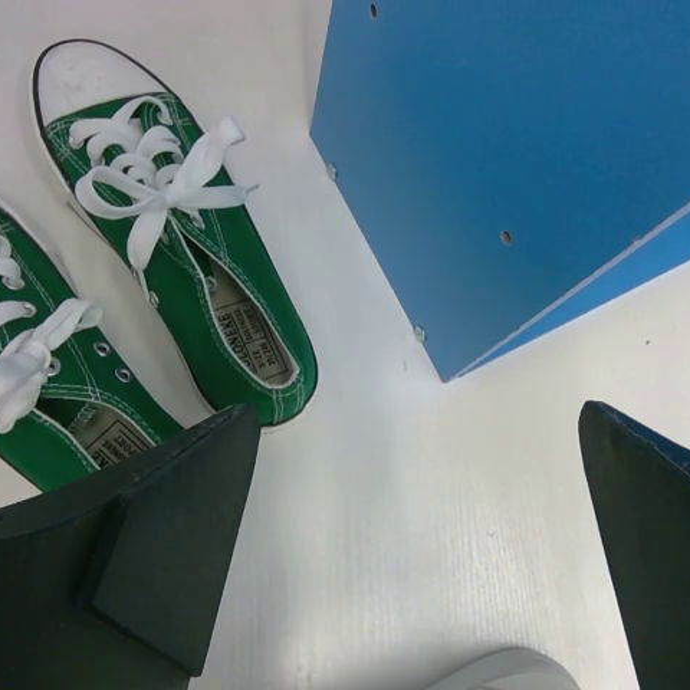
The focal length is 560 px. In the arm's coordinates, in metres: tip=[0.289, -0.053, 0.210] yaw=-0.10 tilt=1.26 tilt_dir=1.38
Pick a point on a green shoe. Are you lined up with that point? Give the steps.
Green shoe: at (33, 365)
Going straight down, the gripper lands at: (325, 498)
Gap right in the picture ≈ -0.131 m
Gap up in the picture ≈ 0.037 m
Picture right, in the arm's axes = (cos(yaw), sin(yaw)) = (cos(-0.10), sin(-0.10)) = (0.995, -0.100)
Picture up, in the arm's axes = (-sin(yaw), cos(yaw)) = (0.100, 0.995)
Move = gap right × picture right + gap up × picture up = -0.131 × (0.995, -0.100) + 0.037 × (0.100, 0.995) = (-0.127, 0.050) m
New position = tip + move = (0.289, -0.053) + (-0.127, 0.050) = (0.162, -0.003) m
Length of the move = √((-0.127)² + 0.050²) = 0.136 m
Lined up (within 0.02 m)? 0.136 ≥ 0.02, so no
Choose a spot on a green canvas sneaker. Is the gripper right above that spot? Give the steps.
Green canvas sneaker: at (138, 166)
Going straight down, the gripper lands at: (325, 498)
Gap right in the picture ≈ -0.111 m
Gap up in the picture ≈ 0.145 m
Picture right, in the arm's axes = (cos(yaw), sin(yaw)) = (cos(-0.10), sin(-0.10)) = (0.995, -0.100)
Picture up, in the arm's axes = (-sin(yaw), cos(yaw)) = (0.100, 0.995)
Move = gap right × picture right + gap up × picture up = -0.111 × (0.995, -0.100) + 0.145 × (0.100, 0.995) = (-0.096, 0.155) m
New position = tip + move = (0.289, -0.053) + (-0.096, 0.155) = (0.193, 0.102) m
Length of the move = √((-0.096)² + 0.155²) = 0.182 m
Lined up (within 0.02 m)? 0.182 ≥ 0.02, so no
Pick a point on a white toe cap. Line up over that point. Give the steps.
White toe cap: at (81, 75)
Going straight down, the gripper lands at: (325, 498)
Gap right in the picture ≈ -0.178 m
Gap up in the picture ≈ 0.258 m
Picture right, in the arm's axes = (cos(yaw), sin(yaw)) = (cos(-0.10), sin(-0.10)) = (0.995, -0.100)
Picture up, in the arm's axes = (-sin(yaw), cos(yaw)) = (0.100, 0.995)
Move = gap right × picture right + gap up × picture up = -0.178 × (0.995, -0.100) + 0.258 × (0.100, 0.995) = (-0.151, 0.275) m
New position = tip + move = (0.289, -0.053) + (-0.151, 0.275) = (0.138, 0.222) m
Length of the move = √((-0.151)² + 0.275²) = 0.314 m
Lined up before moving (within 0.02 m)? 0.314 ≥ 0.02, so no
